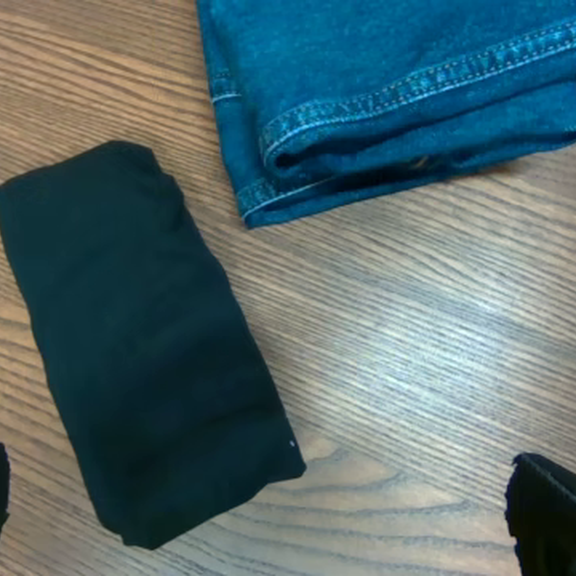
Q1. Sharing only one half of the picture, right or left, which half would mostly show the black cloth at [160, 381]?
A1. left

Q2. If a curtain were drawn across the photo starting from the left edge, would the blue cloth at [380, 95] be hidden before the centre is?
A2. no

